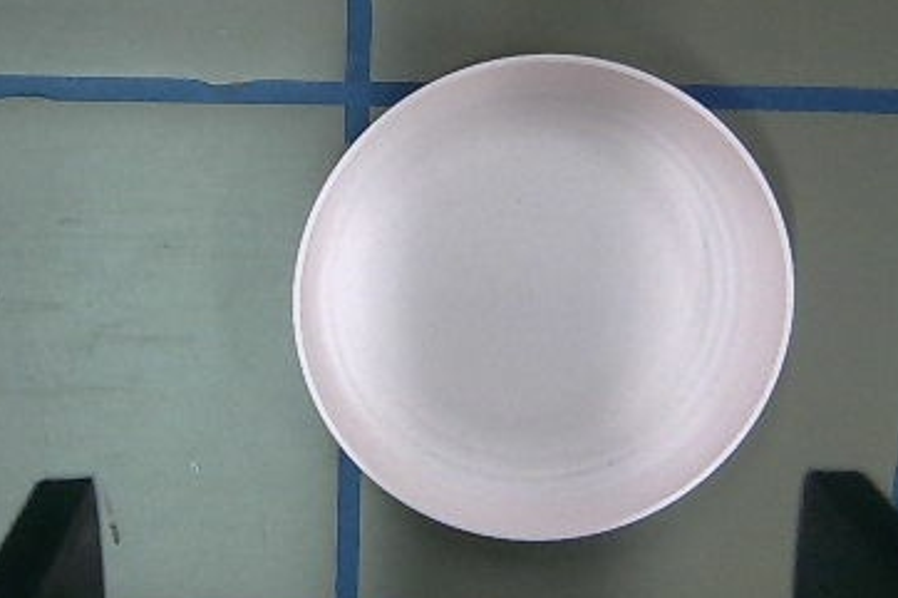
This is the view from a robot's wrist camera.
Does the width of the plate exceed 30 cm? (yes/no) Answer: no
